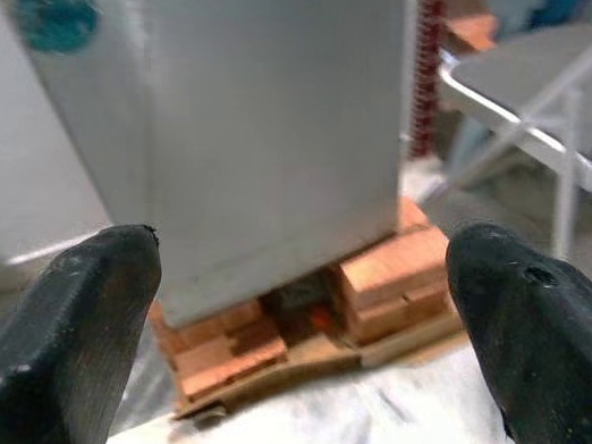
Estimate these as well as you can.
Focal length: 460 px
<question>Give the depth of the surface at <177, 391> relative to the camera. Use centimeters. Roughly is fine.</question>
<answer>88 cm</answer>
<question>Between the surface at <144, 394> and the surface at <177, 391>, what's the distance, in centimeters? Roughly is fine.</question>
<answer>7 cm</answer>
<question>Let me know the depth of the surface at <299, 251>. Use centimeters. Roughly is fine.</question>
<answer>76 cm</answer>
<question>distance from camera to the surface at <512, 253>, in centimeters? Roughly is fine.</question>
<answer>8 cm</answer>
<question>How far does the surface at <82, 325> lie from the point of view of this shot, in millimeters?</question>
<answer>63 mm</answer>
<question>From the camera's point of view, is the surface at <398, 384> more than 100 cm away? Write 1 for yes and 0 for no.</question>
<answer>0</answer>
